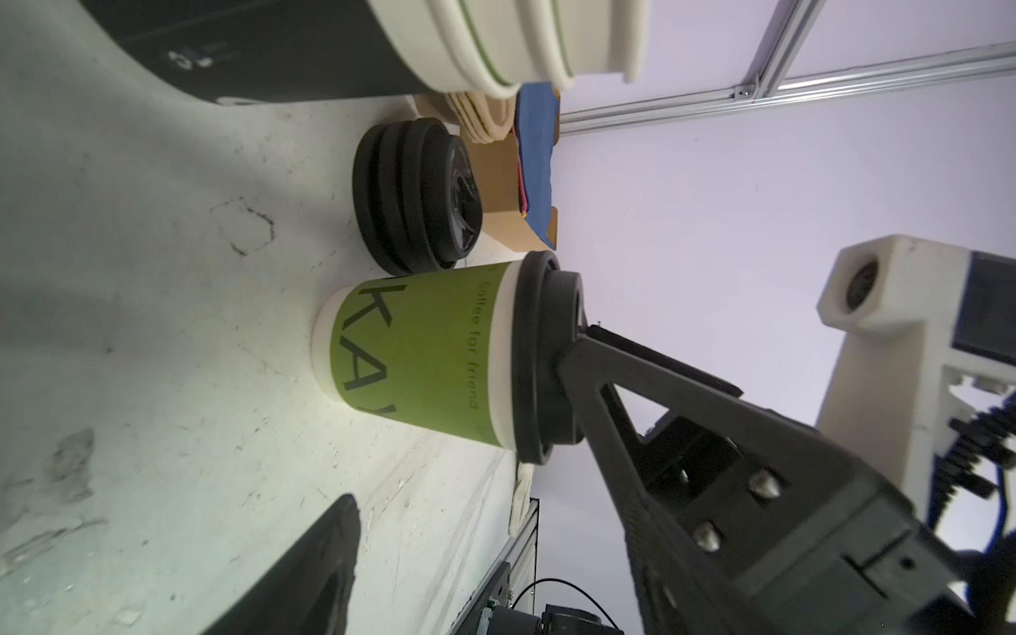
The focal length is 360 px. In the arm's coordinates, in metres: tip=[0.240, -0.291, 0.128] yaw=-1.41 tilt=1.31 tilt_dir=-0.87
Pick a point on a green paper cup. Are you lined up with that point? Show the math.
Green paper cup: pixel (417, 352)
Where the gripper would land if lowered straight down: (205, 468)
Error right in the image ~ 0.035 m
Error up in the image ~ 0.038 m
Image right, in the arm's axes = (cos(yaw), sin(yaw)) = (cos(-1.41), sin(-1.41)) = (0.160, -0.987)
Image up, in the arm's axes = (-sin(yaw), cos(yaw)) = (0.987, 0.160)
Move = error right * image right + error up * image up = 0.035 * (0.160, -0.987) + 0.038 * (0.987, 0.160) = (0.043, -0.028) m
New position = tip + move = (0.240, -0.291) + (0.043, -0.028) = (0.283, -0.319) m
Length of the move = sqrt(0.043**2 + (-0.028)**2) = 0.051 m
Lined up (within 0.02 m)? 0.051 >= 0.02, so no
